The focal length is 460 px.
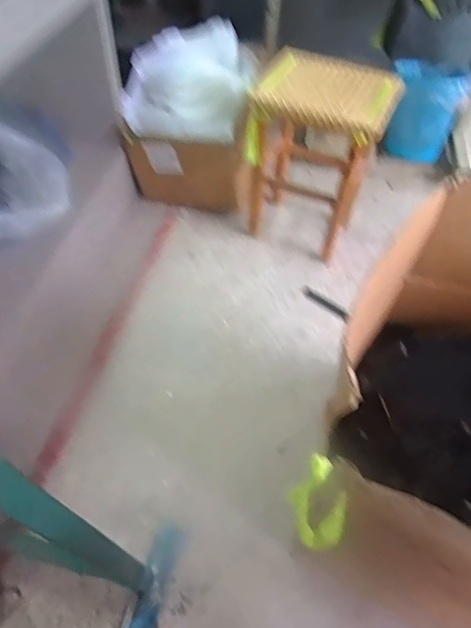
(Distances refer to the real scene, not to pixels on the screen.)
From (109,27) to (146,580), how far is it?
1.364m

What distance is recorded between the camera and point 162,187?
5.227ft

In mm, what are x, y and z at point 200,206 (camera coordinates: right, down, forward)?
(-124, -377, 1626)

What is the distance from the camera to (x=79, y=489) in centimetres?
106.3

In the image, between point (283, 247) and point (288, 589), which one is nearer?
point (288, 589)

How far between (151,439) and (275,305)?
0.530 metres

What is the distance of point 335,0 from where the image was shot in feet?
6.046

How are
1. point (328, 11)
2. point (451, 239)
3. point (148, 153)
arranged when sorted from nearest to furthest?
point (451, 239), point (148, 153), point (328, 11)

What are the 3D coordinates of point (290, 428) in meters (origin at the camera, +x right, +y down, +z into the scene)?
(0.135, 0.281, 1.137)

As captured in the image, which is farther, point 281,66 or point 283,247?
point 283,247

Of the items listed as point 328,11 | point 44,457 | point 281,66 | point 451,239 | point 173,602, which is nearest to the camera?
point 451,239

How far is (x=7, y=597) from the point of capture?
2.920ft

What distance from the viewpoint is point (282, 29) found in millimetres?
2156

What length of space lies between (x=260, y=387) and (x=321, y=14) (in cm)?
165.4

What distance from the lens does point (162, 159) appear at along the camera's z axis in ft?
4.903

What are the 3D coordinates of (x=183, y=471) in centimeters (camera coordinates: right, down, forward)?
(-12.2, 36.7, 108.5)

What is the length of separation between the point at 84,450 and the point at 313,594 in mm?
598

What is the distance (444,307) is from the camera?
96.1cm

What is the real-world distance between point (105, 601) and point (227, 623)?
24.1cm

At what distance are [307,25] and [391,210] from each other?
969 millimetres

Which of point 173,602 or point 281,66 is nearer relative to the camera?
point 173,602

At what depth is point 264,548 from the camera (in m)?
0.984

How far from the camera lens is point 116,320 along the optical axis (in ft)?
4.375
